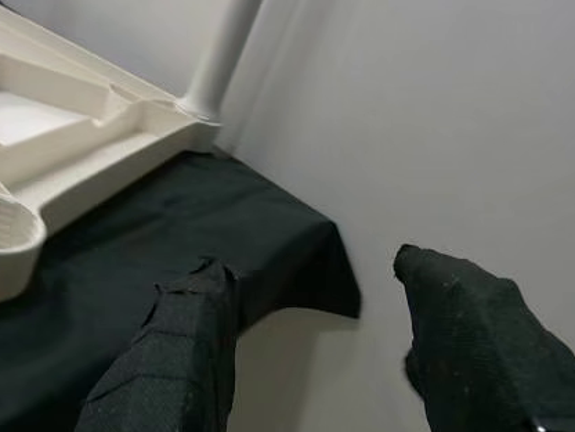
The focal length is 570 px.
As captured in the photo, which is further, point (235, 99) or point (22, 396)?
point (235, 99)

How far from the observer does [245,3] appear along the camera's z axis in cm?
53.7

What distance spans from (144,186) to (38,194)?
120mm

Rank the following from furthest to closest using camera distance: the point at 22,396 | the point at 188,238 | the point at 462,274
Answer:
the point at 188,238
the point at 22,396
the point at 462,274

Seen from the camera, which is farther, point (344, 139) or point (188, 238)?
point (344, 139)

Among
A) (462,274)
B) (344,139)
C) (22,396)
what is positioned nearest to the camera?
(462,274)

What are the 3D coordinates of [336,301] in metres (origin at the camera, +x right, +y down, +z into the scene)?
(0.052, 0.091, 0.598)

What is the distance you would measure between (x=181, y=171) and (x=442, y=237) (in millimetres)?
264

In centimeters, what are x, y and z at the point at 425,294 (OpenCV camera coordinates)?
(2.3, 1.3, 9.4)

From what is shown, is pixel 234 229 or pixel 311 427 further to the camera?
pixel 311 427

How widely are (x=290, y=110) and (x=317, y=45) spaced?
7.2 cm

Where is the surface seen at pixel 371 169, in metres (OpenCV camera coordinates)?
(0.085, -0.047, 0.577)

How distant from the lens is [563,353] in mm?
69

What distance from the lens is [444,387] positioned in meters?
0.081

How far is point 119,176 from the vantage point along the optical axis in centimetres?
43.1

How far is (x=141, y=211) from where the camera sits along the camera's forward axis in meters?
0.435

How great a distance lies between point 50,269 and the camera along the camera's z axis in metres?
0.324

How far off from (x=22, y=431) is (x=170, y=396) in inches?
8.19

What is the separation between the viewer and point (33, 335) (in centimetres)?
27.5

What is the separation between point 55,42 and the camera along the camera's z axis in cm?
58.7

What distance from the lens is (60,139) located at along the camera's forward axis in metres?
0.408

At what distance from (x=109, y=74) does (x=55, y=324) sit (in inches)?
14.48

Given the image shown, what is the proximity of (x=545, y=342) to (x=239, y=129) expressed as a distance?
1.894ft
